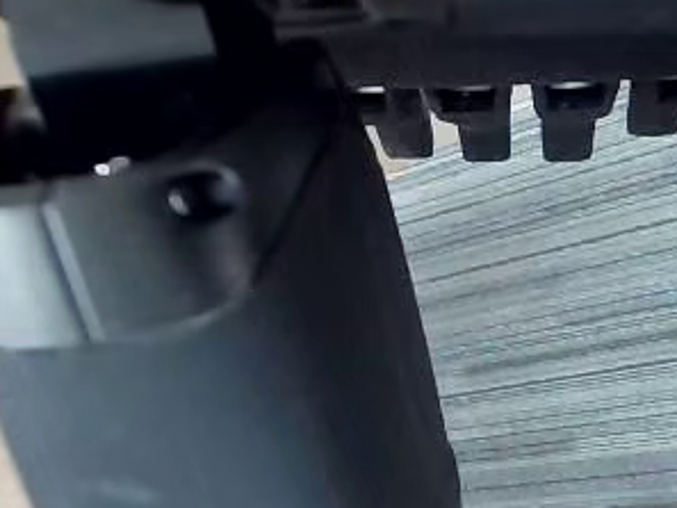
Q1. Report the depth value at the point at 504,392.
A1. 61.5 centimeters

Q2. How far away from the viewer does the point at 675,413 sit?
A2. 52.7 centimeters

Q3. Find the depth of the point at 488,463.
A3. 62.2 centimeters

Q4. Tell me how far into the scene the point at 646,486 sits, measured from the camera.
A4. 53.9 centimeters

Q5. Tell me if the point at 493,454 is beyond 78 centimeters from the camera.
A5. No

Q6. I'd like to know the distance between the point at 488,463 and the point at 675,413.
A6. 17.9 centimeters

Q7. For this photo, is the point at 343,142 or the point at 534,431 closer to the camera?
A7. The point at 343,142

